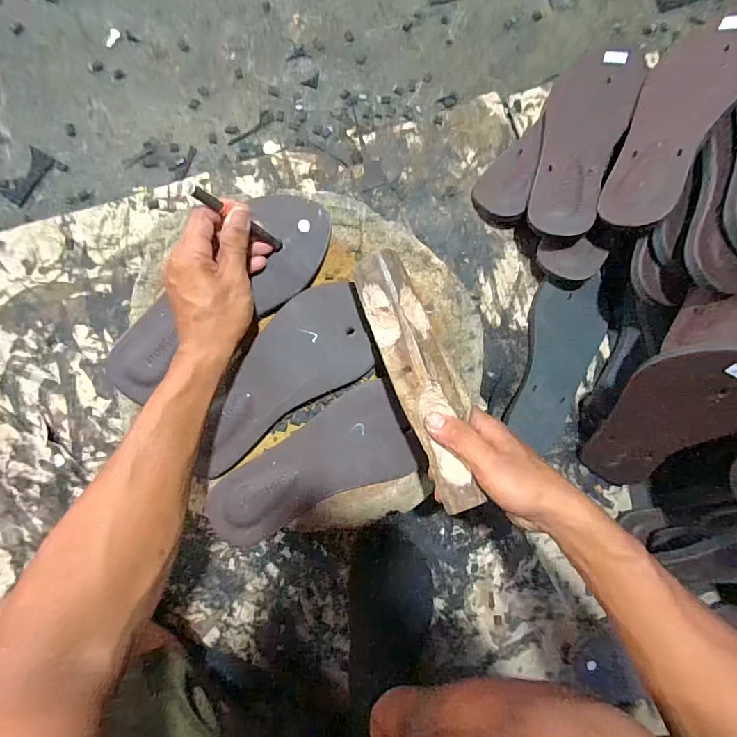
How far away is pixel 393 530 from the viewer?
525 mm

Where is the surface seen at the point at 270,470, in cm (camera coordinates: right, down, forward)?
(-9.6, 10.0, 41.6)

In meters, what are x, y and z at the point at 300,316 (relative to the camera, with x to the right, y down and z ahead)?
(-0.067, -0.052, 0.421)

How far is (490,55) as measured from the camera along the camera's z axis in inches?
20.94

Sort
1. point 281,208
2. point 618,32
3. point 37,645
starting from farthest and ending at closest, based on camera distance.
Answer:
point 618,32, point 281,208, point 37,645

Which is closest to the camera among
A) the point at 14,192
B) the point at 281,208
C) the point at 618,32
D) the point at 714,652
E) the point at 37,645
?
the point at 37,645

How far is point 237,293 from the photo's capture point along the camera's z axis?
1.165 feet

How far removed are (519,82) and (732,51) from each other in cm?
20.9

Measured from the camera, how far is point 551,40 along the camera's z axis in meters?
0.54

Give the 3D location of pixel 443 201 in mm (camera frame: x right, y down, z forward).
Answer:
(91, -204, 519)

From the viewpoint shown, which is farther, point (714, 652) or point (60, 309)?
point (60, 309)

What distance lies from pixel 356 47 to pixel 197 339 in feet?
1.40

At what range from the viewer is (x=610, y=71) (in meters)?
0.49

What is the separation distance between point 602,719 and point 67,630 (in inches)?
11.76

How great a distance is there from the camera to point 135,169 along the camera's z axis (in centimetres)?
49.1

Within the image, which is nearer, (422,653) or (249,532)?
(249,532)

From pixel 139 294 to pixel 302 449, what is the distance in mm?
224

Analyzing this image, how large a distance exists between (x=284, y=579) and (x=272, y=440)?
0.18 m

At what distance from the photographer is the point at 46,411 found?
476 mm

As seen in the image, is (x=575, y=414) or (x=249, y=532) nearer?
(x=249, y=532)

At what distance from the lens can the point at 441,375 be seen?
37.7 centimetres

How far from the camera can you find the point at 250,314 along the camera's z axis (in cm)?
36.9

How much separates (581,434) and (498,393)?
122mm
